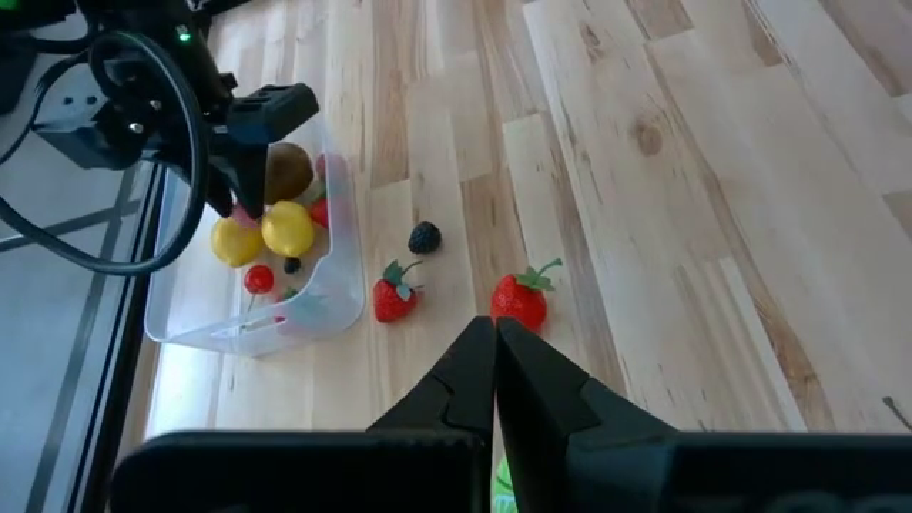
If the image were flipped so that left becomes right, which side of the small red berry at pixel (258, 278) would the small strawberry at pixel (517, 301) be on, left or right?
Left.
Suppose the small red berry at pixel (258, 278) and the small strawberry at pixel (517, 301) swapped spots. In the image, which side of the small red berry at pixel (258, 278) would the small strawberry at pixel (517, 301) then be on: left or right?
Left.
